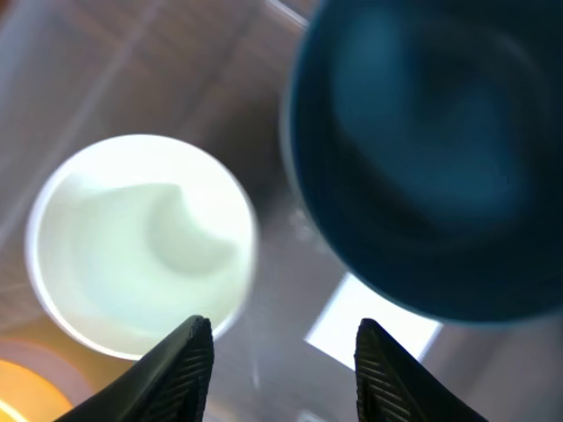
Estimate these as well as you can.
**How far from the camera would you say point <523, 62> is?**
20.1 centimeters

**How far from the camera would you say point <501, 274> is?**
19.0 centimeters

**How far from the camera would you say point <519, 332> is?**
25.9 centimeters

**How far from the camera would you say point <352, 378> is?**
25.0 centimeters

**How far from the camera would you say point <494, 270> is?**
19.5 centimeters

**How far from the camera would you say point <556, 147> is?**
20.2 centimeters

